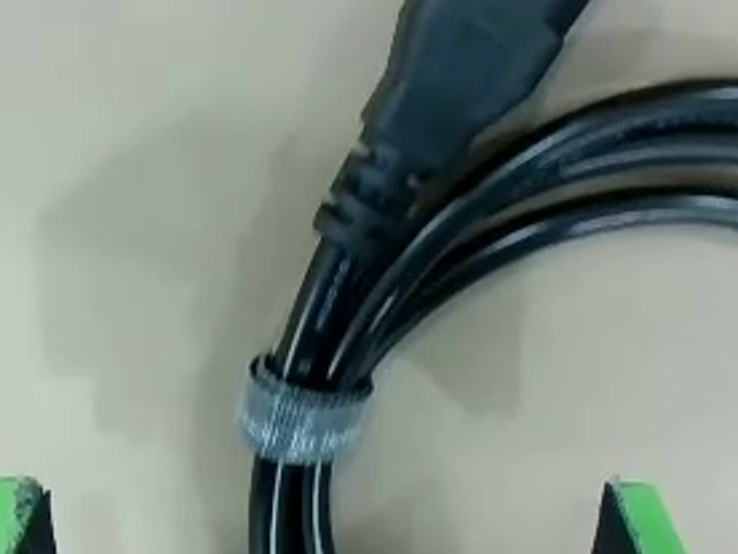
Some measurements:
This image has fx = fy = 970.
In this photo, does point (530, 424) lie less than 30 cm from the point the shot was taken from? yes
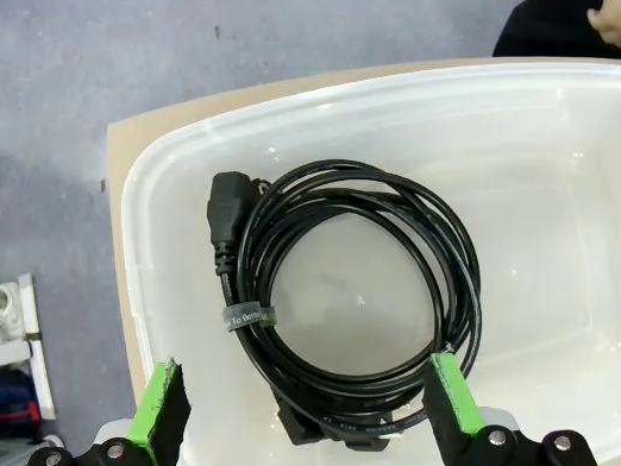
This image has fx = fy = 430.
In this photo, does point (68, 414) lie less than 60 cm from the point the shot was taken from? no
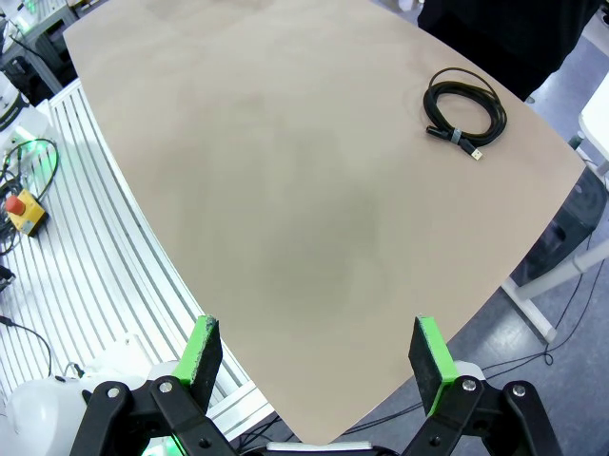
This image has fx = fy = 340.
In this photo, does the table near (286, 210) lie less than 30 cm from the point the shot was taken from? no
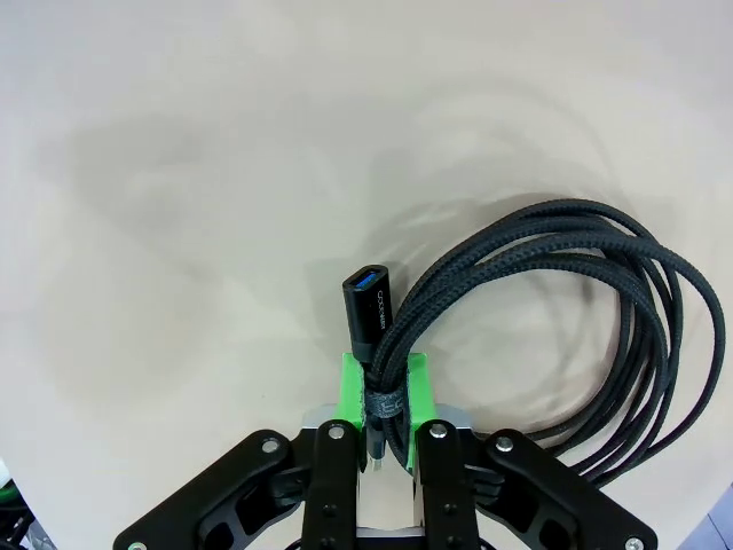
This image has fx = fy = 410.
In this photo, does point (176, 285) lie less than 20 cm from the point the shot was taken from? yes
